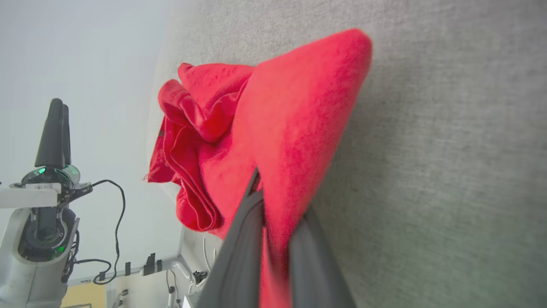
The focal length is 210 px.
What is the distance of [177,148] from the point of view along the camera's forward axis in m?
0.165

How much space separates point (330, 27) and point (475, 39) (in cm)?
7.7

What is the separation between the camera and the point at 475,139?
81mm

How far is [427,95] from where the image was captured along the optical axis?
0.303 ft

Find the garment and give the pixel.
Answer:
(282,128)

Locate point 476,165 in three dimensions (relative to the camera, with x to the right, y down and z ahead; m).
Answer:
(0.082, 0.006, 0.080)

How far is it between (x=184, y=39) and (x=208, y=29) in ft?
0.334

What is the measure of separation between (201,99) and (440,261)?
0.189 metres

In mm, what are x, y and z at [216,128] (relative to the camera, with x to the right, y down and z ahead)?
(-44, -18, 164)

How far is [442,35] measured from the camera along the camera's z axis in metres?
0.089

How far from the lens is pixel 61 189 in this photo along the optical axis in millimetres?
230

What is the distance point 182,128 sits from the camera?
0.168 m

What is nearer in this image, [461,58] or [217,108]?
[461,58]

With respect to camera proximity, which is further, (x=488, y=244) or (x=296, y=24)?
(x=296, y=24)

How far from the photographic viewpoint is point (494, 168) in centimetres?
7.6

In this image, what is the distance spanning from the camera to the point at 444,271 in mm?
88

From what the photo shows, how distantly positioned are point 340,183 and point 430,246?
2.02 inches

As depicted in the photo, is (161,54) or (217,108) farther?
(161,54)
